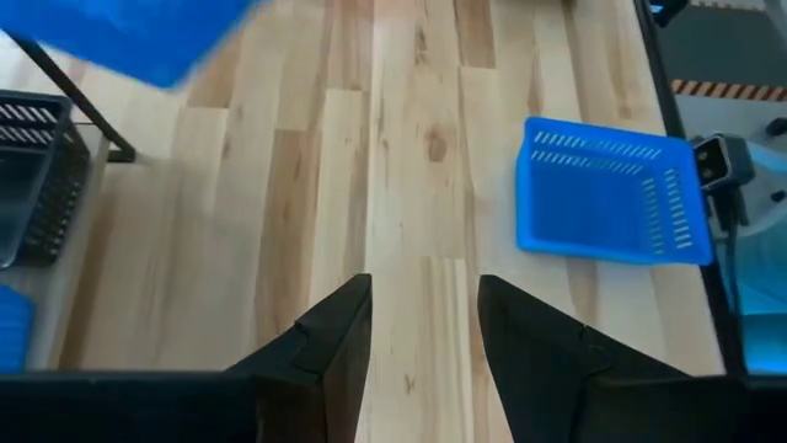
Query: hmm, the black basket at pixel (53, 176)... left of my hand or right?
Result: left
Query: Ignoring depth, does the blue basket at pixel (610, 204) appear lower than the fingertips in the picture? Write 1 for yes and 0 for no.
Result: 0
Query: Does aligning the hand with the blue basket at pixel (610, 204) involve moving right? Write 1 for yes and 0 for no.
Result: 1
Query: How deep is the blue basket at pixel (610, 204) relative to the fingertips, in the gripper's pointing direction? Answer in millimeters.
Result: 274 millimeters
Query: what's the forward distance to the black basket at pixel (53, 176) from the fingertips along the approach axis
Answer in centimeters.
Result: 14.6 centimeters
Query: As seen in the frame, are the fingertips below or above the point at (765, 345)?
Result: above
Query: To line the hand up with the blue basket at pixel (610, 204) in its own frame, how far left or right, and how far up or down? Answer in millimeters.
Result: 197 millimeters right / 57 millimeters down
